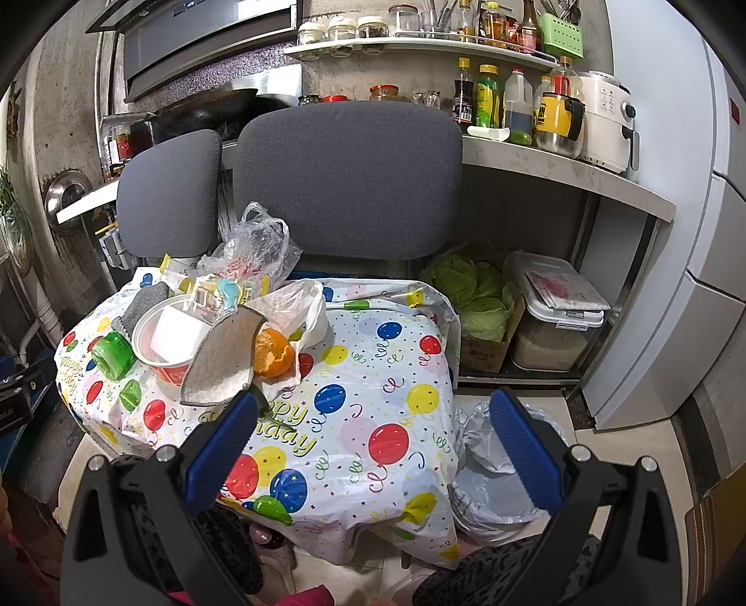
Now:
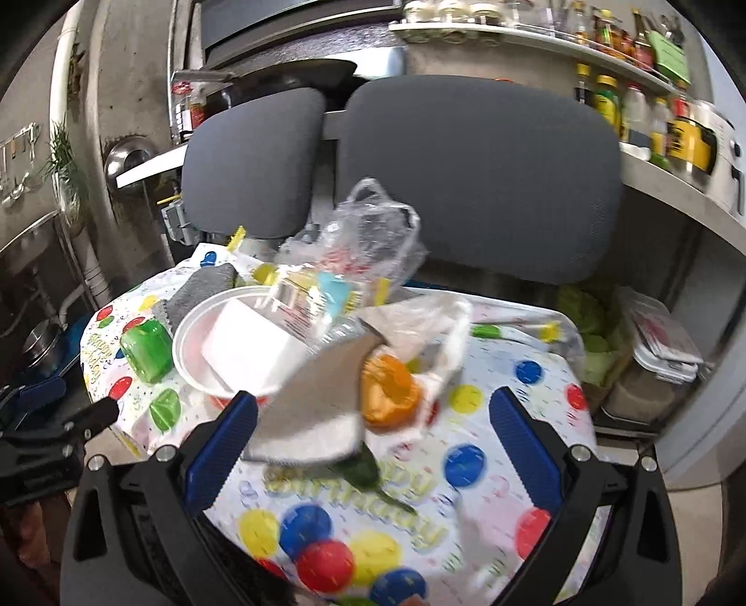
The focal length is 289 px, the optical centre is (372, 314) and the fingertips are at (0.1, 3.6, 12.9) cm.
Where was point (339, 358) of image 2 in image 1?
[233, 333]
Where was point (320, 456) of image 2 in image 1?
[228, 397]
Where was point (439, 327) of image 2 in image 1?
[305, 304]
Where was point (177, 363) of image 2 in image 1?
[138, 356]
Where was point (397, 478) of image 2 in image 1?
[282, 409]
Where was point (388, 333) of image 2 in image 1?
[271, 314]
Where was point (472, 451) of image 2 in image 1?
[336, 388]
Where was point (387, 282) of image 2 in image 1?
[270, 278]
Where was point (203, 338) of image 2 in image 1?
[151, 336]
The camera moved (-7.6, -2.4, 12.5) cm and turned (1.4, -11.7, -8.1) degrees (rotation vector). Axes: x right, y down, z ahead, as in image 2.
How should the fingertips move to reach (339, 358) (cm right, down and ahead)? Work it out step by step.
Same point in image 1: (233, 333)
Lens distortion: too large to triangulate
Depth: about 21.4 cm
Right of the camera = (x - centre x) * depth / focal length = (339 - 372) * 21.4 / 289 = -2.4 cm
Down from the camera = (y - centre y) * depth / focal length = (358 - 314) * 21.4 / 289 = 3.3 cm
From the fingertips = (right, down, depth) - fingertips = (-2.4, 3.3, 21.4) - (0.1, 3.6, 12.9) = (-2.5, -0.3, 8.5) cm
Between the fingers? no
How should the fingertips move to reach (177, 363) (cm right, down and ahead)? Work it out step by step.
Same point in image 1: (138, 356)
Lens distortion: too large to triangulate
Depth: about 19.7 cm
Right of the camera: about -16.2 cm
Down from the camera: about 4.1 cm
From the fingertips = (right, down, depth) - fingertips = (-16.2, 4.1, 19.7) - (0.1, 3.6, 12.9) = (-16.3, 0.5, 6.8) cm
Between the fingers? no
